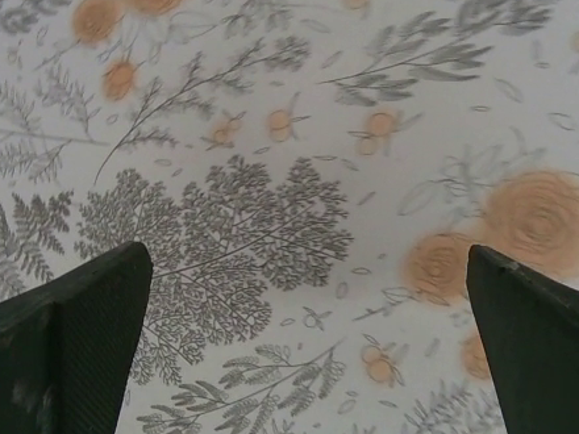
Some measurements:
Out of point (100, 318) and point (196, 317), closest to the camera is point (100, 318).
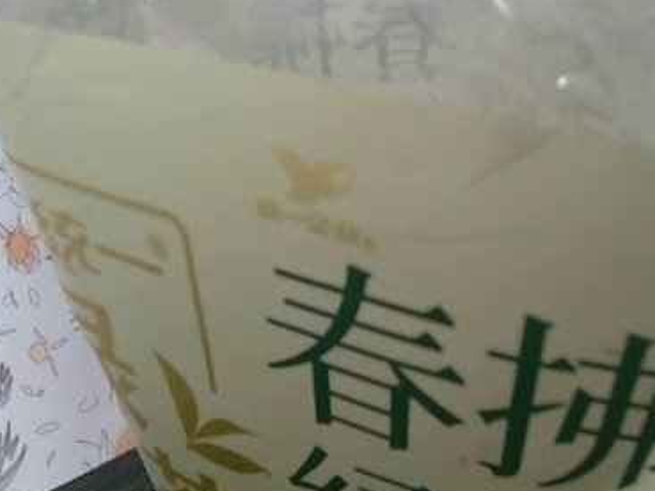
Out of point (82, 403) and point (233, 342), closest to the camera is point (233, 342).
